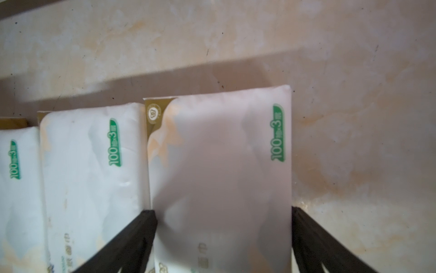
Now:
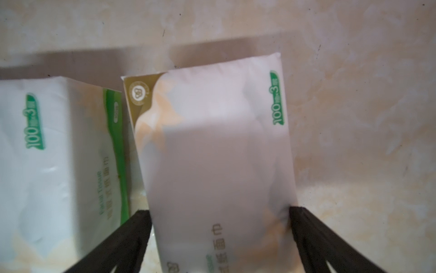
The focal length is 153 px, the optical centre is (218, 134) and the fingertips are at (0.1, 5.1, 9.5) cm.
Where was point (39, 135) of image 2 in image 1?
[118, 154]
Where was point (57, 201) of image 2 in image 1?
[130, 212]
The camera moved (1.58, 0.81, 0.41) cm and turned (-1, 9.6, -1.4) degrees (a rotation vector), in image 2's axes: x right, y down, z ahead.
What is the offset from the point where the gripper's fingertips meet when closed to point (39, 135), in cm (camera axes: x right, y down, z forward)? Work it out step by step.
In image 1: (118, 154)
Lens distortion: small
Without the rotation = (118, 154) rotated by (1, -9.6, 1.4) degrees = (76, 151)
Parallax in x = 76 - 39 = 37 px
Pixels from centre = 76 - 218 = -142 px
Depth = (focal length * move right - pixels from centre * move ahead) / parallax = (153 * 1.58 - (-142) * 0.41) / 37 = (241.74 - (-58.22)) / 37 = 299.96 / 37 = 8.1 cm
Right of the camera = (x - centre x) * depth / focal length = (39 - 218) * 8.1 / 153 = -9.5 cm
Down from the camera = (y - centre y) * depth / focal length = (135 - 134) * 8.1 / 153 = 0.1 cm
From the fingertips = (right, down, depth) - fingertips = (-9.5, 0.1, 8.1) - (0.1, 5.1, 9.5) = (-9.6, -5.0, -1.4) cm
Between the fingers? no
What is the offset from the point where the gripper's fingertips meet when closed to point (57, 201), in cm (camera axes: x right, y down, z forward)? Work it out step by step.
In image 1: (130, 212)
Lens distortion: small
Without the rotation = (130, 212) rotated by (1, -9.6, 1.4) degrees = (91, 215)
Parallax in x = 91 - 57 = 34 px
Pixels from centre = 91 - 218 = -127 px
Depth = (focal length * move right - pixels from centre * move ahead) / parallax = (153 * 1.58 - (-127) * 0.41) / 34 = (241.74 - (-52.07)) / 34 = 293.81 / 34 = 8.6 cm
Right of the camera ≈ -9.1 cm
Down from the camera ≈ 3.5 cm
From the fingertips = (right, down, depth) - fingertips = (-9.1, 3.5, 8.6) - (0.1, 5.1, 9.5) = (-9.2, -1.6, -0.9) cm
Between the fingers? no
